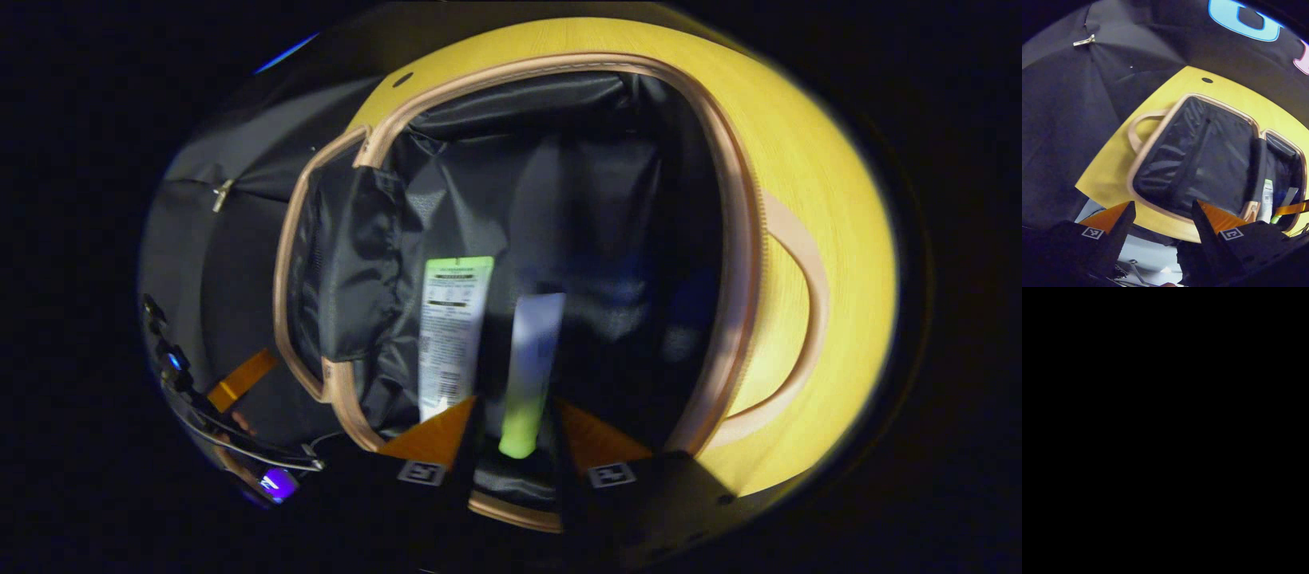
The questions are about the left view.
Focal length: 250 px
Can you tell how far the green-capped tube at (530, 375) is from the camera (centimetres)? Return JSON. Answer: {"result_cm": 12.0}
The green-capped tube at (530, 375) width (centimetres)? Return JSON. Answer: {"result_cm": 2.1}
